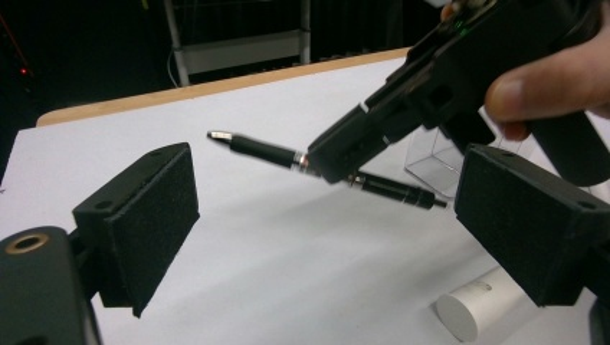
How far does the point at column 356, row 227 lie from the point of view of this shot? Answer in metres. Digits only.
0.251
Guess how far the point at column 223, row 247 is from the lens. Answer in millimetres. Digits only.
235
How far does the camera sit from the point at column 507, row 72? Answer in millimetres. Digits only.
119
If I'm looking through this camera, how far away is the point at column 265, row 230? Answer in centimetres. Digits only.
24.9
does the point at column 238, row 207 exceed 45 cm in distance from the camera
No.
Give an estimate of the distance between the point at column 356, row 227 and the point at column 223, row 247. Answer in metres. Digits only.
0.104
